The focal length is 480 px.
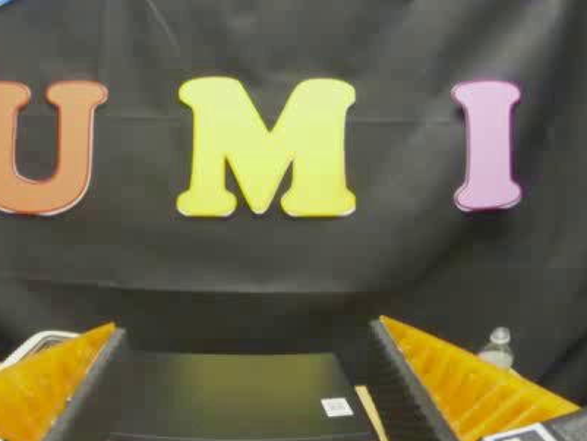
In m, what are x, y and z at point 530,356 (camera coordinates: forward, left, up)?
(0.949, -0.533, -0.365)

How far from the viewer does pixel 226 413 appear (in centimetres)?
47.2

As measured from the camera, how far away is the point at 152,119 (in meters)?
0.834

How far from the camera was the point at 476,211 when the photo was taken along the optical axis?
89.8cm

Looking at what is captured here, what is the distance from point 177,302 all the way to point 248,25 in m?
0.607

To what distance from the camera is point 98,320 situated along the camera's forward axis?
2.737 ft

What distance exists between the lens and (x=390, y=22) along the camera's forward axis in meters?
0.862

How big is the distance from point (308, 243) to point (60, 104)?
0.555m

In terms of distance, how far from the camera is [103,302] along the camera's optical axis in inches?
32.81

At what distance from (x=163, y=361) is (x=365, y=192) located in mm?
497

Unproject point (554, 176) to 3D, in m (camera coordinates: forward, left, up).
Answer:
(0.911, -0.555, 0.088)

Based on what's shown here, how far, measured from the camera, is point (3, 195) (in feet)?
2.617

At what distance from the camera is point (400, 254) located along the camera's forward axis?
879 mm

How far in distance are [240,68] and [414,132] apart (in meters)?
0.358

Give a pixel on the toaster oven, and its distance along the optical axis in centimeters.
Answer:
(233, 438), 42.3 centimeters
